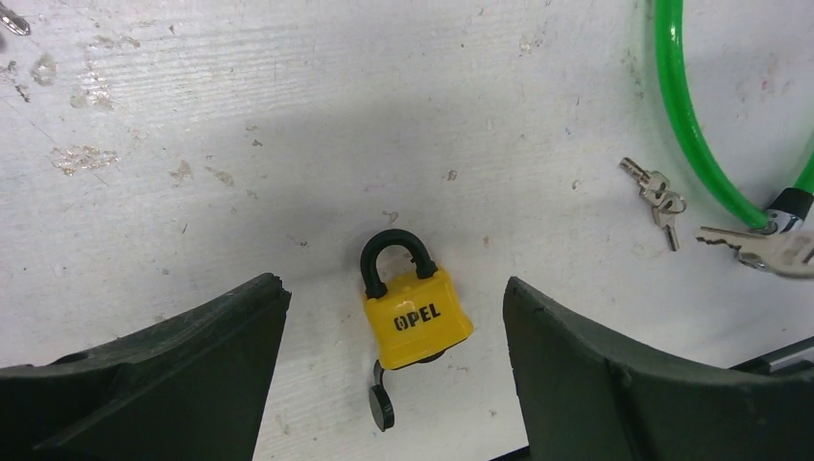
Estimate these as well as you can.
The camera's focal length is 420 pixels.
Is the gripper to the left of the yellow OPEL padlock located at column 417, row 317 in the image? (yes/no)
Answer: yes
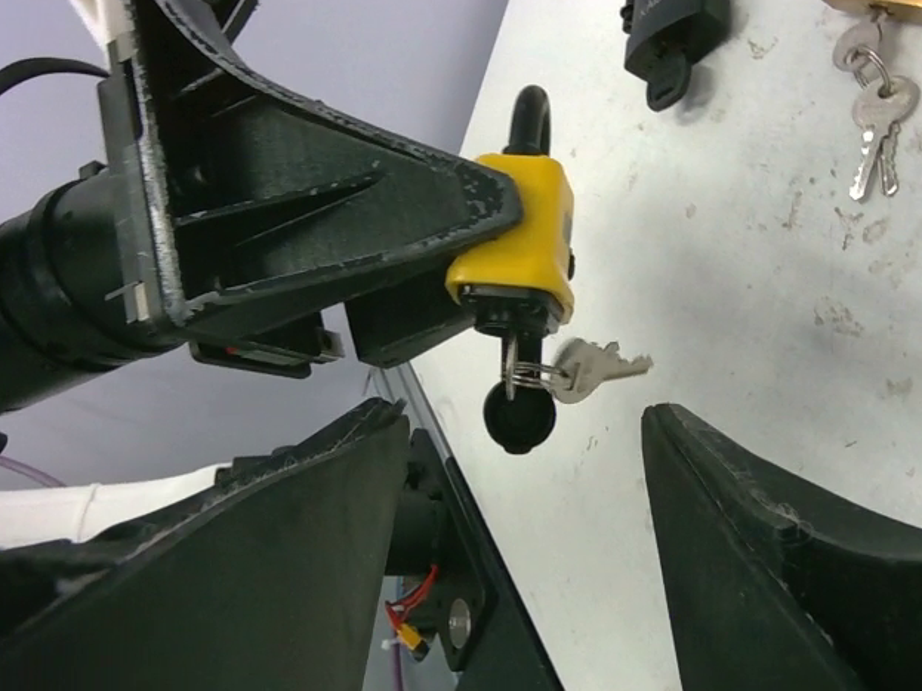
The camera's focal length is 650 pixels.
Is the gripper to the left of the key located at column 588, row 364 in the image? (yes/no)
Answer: yes
